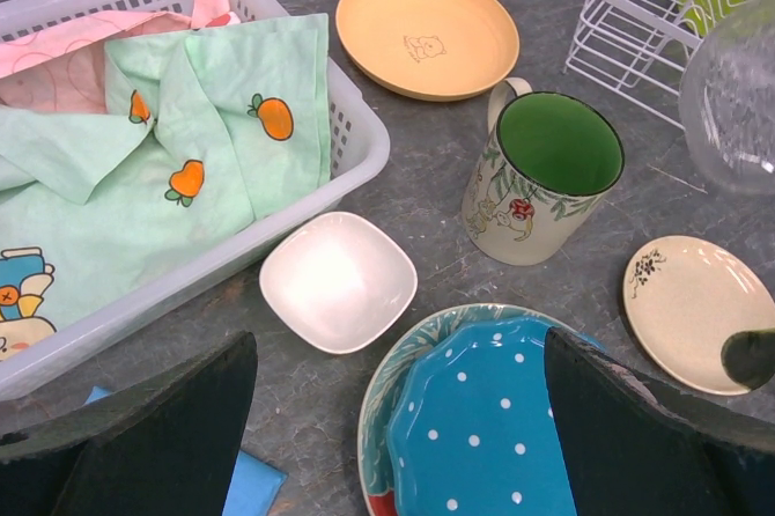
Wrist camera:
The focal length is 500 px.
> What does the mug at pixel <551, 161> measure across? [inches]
Around 3.9 in, I'd say.
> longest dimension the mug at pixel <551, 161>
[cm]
Maybe 14.4 cm.
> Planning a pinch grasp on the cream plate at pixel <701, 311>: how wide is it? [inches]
Approximately 5.9 in.
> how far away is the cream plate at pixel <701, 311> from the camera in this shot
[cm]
It's about 45.5 cm away.
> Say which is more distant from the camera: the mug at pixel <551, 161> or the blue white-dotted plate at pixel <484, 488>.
The mug.
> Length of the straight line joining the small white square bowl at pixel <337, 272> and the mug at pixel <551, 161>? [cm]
Roughly 21.1 cm.
